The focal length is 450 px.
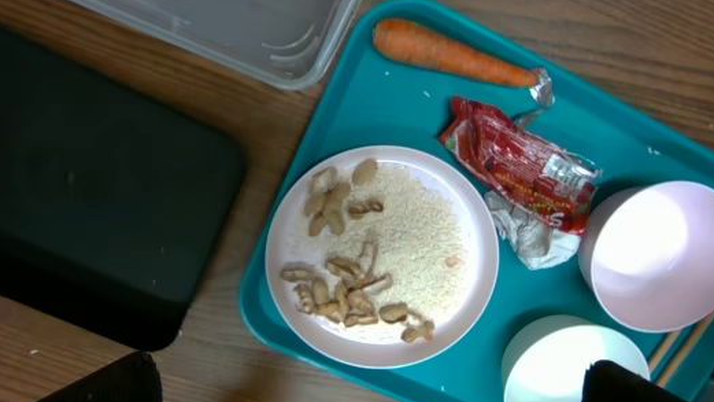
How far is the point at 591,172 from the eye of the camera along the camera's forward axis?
13.32 inches

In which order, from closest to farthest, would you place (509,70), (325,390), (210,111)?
(509,70)
(210,111)
(325,390)

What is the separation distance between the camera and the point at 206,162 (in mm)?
360

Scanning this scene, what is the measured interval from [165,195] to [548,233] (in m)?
0.31

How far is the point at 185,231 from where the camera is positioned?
0.37 metres

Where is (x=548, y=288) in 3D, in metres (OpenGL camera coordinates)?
(0.168, -0.077, -0.380)

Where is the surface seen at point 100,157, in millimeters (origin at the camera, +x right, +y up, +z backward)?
(-202, 34, -359)

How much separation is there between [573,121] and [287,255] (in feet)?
0.84

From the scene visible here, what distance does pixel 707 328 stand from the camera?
383 mm

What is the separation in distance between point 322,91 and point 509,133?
0.15m

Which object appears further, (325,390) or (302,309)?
(325,390)

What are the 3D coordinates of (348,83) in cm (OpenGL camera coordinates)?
(-0.6, 9.0, -34.7)

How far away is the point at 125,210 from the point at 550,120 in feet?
1.15

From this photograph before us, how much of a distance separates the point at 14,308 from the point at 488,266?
402 millimetres

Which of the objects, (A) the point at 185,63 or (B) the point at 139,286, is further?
(B) the point at 139,286

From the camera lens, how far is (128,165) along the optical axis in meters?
0.36

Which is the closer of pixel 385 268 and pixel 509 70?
pixel 509 70

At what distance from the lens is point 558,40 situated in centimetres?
34.7

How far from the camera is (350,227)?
1.184 ft

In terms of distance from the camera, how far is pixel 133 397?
0.09 meters

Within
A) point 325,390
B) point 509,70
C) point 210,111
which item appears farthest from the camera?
point 325,390

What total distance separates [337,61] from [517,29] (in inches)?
5.56

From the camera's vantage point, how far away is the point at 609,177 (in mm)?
363
